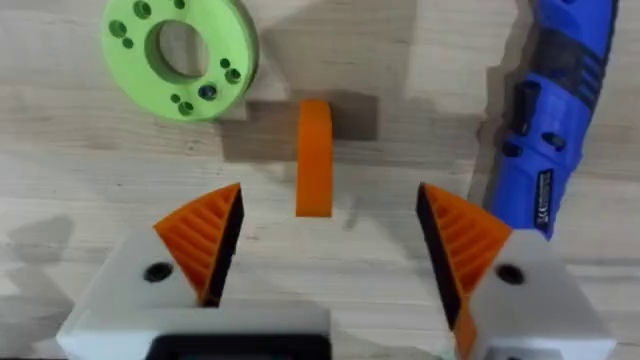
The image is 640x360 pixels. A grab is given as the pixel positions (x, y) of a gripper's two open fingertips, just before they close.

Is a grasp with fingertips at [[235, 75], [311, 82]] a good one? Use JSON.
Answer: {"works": false, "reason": "misses"}

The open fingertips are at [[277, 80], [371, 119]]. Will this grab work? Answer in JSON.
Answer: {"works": false, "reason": "misses"}

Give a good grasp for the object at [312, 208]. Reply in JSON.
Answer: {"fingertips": [[280, 158], [349, 162]]}

